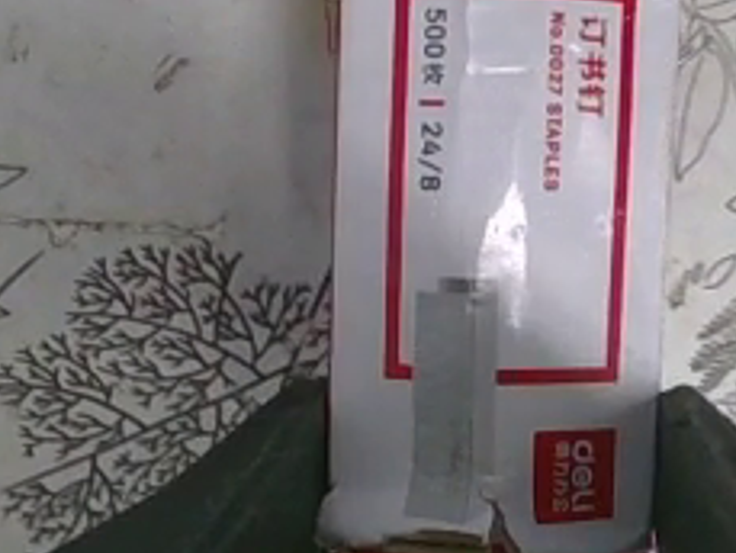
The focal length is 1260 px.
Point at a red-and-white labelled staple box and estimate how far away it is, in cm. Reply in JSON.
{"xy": [506, 11], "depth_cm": 13.1}
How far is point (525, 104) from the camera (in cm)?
13.2
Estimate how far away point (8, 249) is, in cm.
15.1
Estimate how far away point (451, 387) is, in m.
0.133
